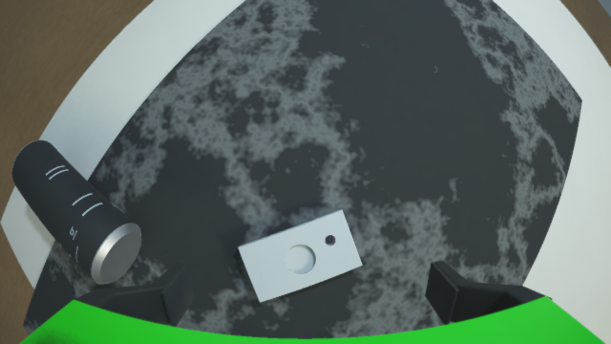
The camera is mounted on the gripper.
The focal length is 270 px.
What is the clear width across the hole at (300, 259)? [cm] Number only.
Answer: 2
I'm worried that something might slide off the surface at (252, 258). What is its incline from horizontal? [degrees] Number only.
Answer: 0
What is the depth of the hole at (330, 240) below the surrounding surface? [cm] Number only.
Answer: 1
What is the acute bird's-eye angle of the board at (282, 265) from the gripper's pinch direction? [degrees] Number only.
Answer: 20
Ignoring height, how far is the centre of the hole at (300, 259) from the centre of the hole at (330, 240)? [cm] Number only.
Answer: 2
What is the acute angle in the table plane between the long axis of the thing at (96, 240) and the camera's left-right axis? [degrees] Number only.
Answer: 30
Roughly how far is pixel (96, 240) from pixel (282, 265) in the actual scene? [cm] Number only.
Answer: 12
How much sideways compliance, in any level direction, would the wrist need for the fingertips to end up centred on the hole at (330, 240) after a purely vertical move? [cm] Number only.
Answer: 2
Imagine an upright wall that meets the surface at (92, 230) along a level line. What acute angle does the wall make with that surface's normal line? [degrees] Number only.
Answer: 30
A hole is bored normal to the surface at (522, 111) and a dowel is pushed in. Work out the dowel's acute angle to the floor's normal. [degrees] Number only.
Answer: 0
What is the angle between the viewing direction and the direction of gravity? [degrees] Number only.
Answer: 8
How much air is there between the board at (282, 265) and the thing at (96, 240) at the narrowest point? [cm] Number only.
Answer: 7
